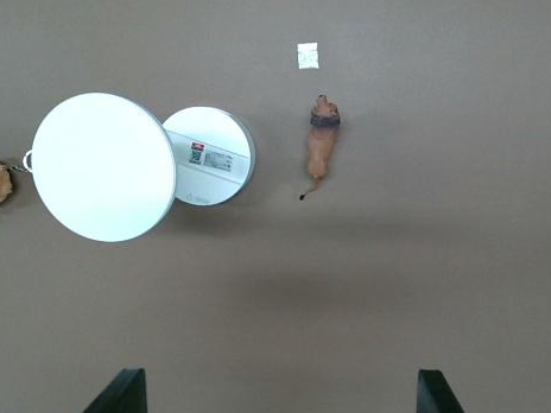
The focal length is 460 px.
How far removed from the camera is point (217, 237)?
0.609 metres

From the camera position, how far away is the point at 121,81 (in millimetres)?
585

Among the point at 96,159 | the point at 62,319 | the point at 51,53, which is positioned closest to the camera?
the point at 96,159

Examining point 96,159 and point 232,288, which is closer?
point 96,159

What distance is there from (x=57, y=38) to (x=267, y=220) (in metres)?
0.341

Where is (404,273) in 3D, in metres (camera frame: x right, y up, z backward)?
(0.168, -0.088, -0.589)

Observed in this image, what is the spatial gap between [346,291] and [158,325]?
26.1 centimetres

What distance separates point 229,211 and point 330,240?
0.444ft

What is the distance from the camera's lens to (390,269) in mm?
590

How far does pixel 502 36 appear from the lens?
0.521 metres

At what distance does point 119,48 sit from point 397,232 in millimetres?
414

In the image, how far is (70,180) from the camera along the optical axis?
0.378 meters

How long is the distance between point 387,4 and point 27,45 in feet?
1.451

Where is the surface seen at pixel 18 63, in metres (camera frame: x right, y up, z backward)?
(-0.319, 0.178, -0.596)

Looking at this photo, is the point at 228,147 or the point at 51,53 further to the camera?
the point at 51,53

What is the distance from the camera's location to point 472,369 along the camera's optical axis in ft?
1.977

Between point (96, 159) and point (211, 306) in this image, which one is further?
point (211, 306)

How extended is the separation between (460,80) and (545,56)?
0.103 m

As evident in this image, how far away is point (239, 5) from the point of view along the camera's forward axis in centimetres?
55.1

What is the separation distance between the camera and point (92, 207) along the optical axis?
14.98 inches

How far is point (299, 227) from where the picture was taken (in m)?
0.594

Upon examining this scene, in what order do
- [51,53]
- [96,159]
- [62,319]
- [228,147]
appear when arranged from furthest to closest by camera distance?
1. [62,319]
2. [51,53]
3. [228,147]
4. [96,159]

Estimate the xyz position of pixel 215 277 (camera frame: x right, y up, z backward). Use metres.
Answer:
(-0.078, -0.094, -0.620)
